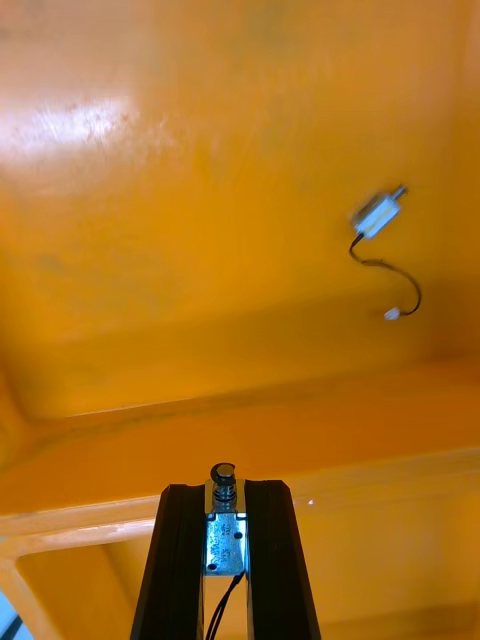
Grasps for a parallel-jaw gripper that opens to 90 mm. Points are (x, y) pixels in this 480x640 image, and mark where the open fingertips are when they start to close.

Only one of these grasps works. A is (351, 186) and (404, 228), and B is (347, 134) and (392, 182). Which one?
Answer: A

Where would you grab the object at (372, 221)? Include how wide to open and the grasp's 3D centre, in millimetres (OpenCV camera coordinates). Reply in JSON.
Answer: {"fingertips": [[352, 190], [394, 234]], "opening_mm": 33, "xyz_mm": [73, -49, 198]}

